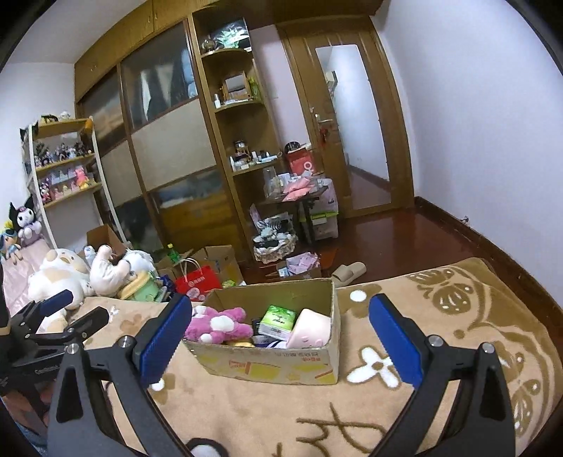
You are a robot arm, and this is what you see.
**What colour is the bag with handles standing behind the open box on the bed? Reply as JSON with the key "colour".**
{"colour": "red"}

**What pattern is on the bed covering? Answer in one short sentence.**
It has a floral pattern in brown and white on a beige background.

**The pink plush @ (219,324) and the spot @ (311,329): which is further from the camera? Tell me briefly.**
Farther: the pink plush

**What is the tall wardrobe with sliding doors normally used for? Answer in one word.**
Storage

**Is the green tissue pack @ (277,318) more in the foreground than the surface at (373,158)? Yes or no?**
yes

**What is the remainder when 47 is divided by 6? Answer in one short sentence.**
The remainder is 5.

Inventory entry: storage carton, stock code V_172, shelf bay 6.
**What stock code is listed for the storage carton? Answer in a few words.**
Stock code V_172

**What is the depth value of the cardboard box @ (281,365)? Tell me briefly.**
26.0 cm from the camera.

